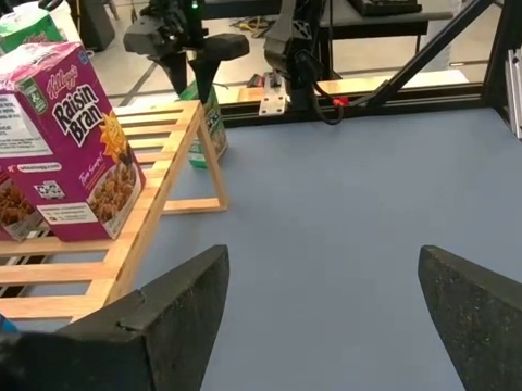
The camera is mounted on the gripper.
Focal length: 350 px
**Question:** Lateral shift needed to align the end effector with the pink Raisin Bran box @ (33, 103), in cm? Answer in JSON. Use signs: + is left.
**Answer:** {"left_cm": 15.2}

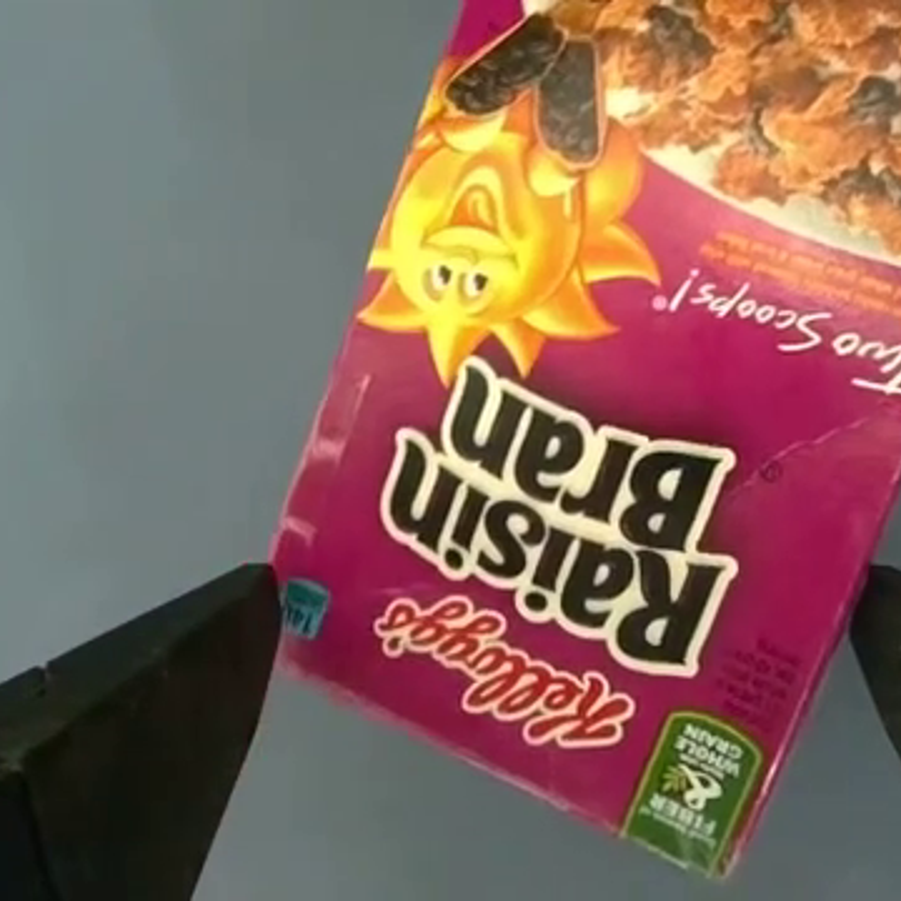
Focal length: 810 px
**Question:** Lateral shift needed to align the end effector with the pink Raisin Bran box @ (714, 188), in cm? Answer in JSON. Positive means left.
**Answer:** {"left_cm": -1.7}

